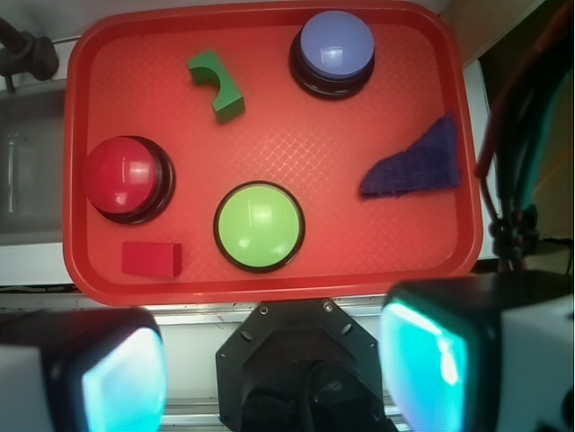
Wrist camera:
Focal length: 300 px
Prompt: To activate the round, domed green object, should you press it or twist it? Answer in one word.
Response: Press

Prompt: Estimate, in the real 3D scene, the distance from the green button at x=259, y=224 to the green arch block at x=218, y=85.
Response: About 14.9 centimeters

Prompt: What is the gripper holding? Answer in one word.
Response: Nothing

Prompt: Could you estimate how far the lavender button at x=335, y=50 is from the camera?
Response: About 27.2 centimeters

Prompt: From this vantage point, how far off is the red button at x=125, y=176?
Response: About 26.4 centimeters

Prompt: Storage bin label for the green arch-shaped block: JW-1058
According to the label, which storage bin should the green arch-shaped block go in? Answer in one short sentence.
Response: The green arch-shaped block should go in bin JW-1058.

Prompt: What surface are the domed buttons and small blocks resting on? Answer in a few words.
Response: A red plastic tray

